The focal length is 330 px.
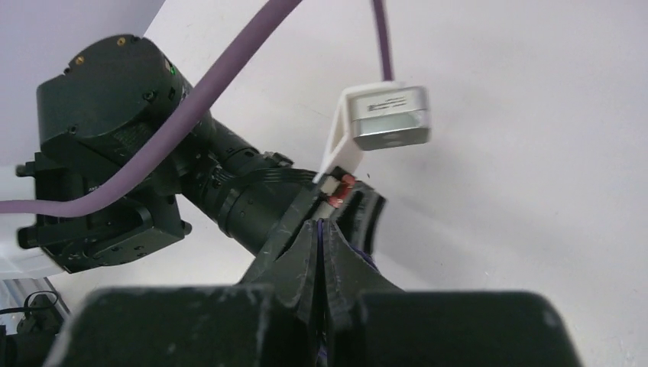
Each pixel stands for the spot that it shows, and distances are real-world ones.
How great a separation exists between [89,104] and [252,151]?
0.301 feet

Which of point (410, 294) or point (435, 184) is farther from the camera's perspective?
point (435, 184)

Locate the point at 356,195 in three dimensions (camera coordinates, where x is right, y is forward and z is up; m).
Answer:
(0.019, 0.192, -0.006)

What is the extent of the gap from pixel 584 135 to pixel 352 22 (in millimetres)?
305

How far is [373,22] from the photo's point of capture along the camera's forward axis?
433 millimetres

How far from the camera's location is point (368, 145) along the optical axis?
189 millimetres

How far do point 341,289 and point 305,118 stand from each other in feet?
1.235

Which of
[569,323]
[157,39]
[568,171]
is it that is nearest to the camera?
[569,323]

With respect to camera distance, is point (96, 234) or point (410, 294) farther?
point (96, 234)

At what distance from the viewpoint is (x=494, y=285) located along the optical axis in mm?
307

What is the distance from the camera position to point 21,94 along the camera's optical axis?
1.905ft

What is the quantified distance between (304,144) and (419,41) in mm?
190

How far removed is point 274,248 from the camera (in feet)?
0.580

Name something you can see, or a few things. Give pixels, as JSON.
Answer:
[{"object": "thin dark purple cable", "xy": [367, 256]}]

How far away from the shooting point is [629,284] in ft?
0.888

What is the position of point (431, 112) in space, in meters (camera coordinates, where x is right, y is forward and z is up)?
(0.122, 0.372, 0.083)

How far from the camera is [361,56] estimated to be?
0.426m

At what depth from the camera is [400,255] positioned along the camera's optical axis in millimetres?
344
